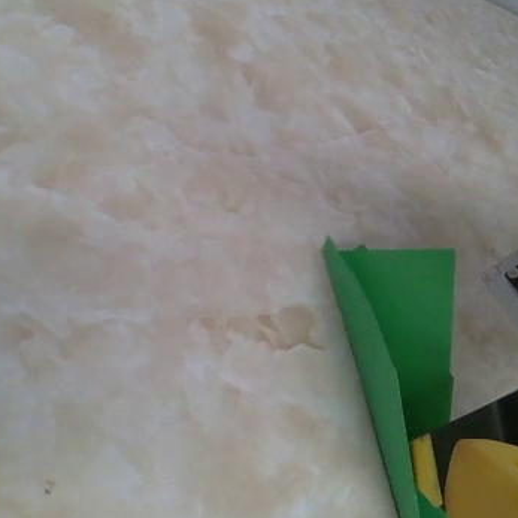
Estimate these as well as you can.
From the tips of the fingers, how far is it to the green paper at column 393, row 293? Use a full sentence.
The Euclidean distance from the gripper fingertips to the green paper at column 393, row 293 is 276 mm.
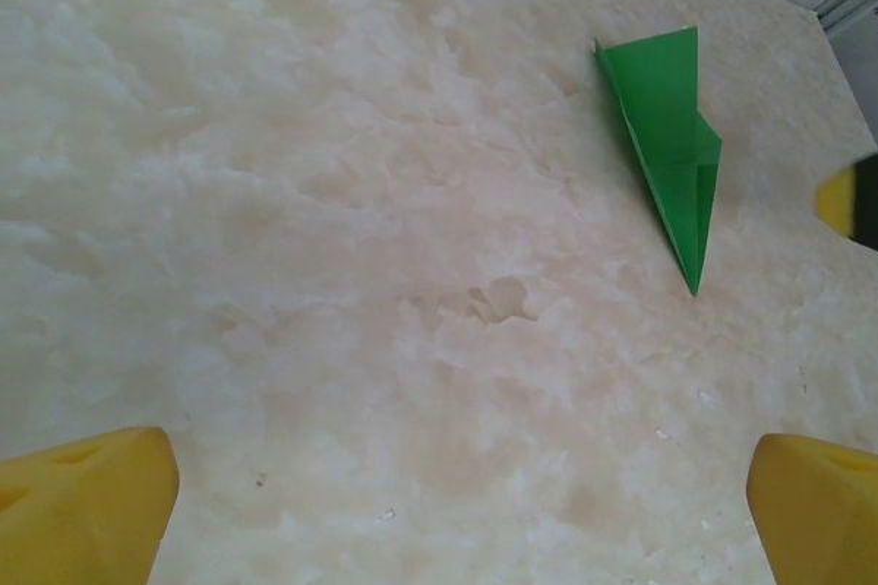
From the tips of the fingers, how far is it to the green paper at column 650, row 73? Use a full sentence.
The Euclidean distance from the gripper fingertips to the green paper at column 650, row 73 is 402 mm.
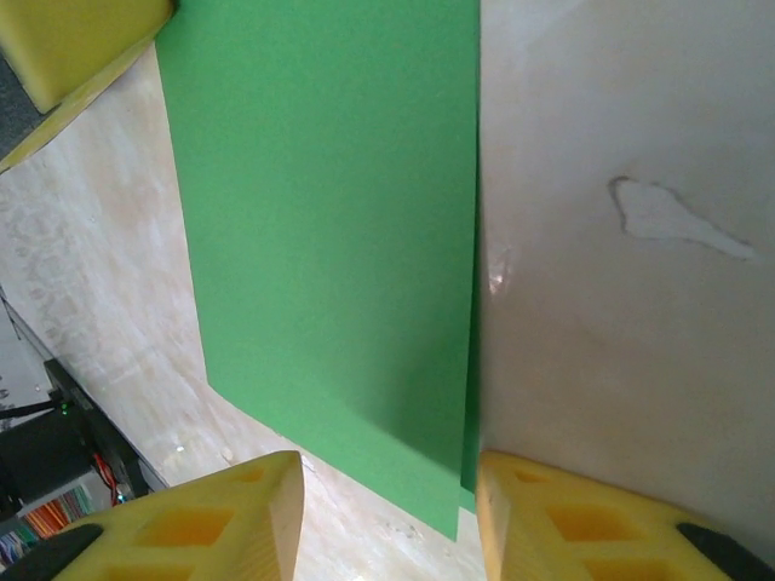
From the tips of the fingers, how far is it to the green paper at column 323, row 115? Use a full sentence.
The Euclidean distance from the gripper fingertips to the green paper at column 323, row 115 is 71 mm.
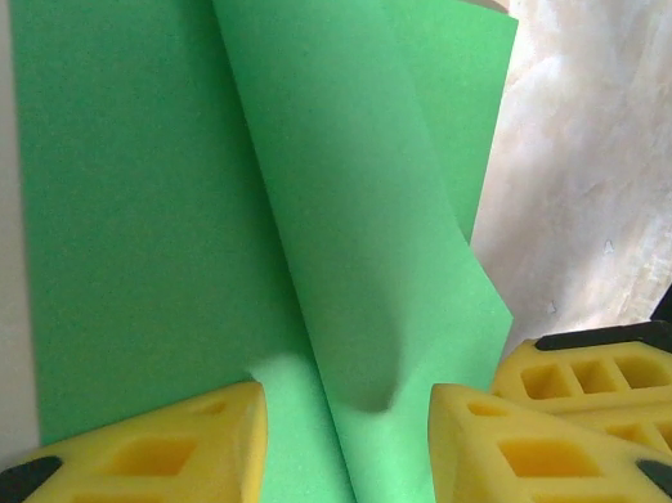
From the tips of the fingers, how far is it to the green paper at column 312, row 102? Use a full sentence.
The Euclidean distance from the gripper fingertips to the green paper at column 312, row 102 is 57 mm.
